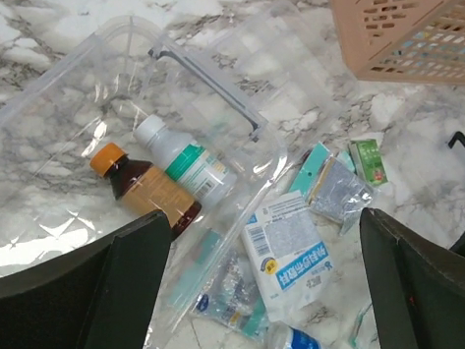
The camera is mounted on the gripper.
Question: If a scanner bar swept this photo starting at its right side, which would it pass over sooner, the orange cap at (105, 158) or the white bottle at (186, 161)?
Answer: the white bottle

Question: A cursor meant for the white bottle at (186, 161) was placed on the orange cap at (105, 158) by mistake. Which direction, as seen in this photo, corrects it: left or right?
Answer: right

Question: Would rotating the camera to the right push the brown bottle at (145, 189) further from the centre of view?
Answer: yes

